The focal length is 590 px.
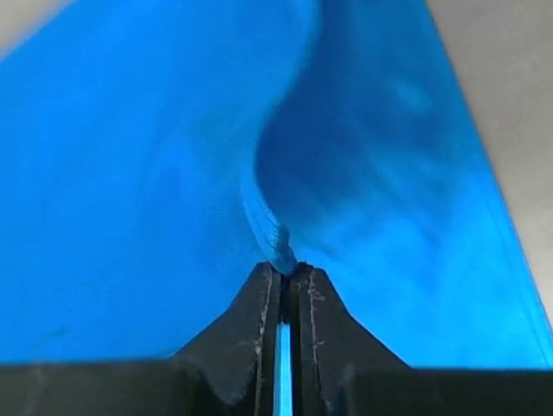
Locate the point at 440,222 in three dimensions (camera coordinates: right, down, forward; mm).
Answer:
(66, 6, 232)

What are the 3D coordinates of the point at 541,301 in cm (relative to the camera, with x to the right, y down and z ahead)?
(10.3, 3.6, 22.3)

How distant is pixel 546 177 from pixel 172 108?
0.175 m

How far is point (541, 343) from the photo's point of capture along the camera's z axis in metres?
0.224

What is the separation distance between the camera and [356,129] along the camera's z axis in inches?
9.45

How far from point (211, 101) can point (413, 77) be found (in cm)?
9.8

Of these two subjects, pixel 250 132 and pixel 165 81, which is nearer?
pixel 250 132

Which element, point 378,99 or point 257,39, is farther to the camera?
point 257,39

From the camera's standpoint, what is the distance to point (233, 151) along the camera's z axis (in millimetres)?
273

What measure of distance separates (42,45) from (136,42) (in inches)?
2.92

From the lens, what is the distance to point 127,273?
33.3cm

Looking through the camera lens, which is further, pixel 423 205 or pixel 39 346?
pixel 39 346

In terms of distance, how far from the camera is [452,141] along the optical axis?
8.79 inches

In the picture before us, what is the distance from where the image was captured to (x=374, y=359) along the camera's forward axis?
0.279 ft

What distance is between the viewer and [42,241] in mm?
369

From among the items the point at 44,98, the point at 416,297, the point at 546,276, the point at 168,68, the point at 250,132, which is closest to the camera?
the point at 546,276

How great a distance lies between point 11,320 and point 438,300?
0.995 feet

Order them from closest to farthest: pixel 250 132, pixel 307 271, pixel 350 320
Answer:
pixel 350 320
pixel 307 271
pixel 250 132

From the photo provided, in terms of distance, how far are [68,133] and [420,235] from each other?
21.1 centimetres

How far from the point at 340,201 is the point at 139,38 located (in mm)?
132

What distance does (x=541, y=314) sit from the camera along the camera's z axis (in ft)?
0.728

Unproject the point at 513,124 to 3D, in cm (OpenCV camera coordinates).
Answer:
(8.8, -3.1, 21.4)

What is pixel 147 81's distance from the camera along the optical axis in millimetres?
297
